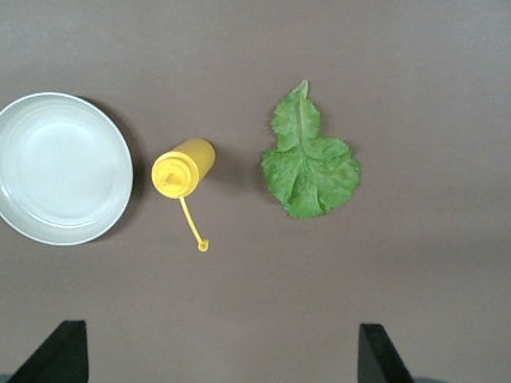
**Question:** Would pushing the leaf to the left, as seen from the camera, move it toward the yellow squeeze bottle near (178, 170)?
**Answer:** Yes

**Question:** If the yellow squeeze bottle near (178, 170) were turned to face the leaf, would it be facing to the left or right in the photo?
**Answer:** Right

